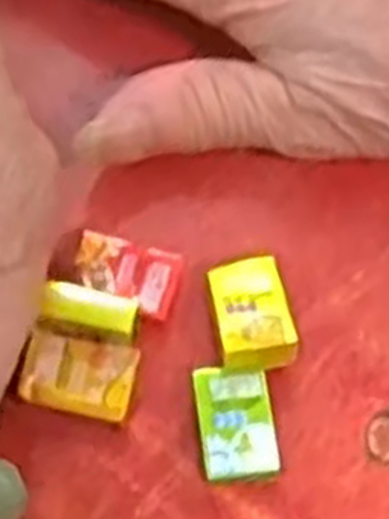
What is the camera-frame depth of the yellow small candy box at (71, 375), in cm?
25.9
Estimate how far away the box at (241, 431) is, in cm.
25.5
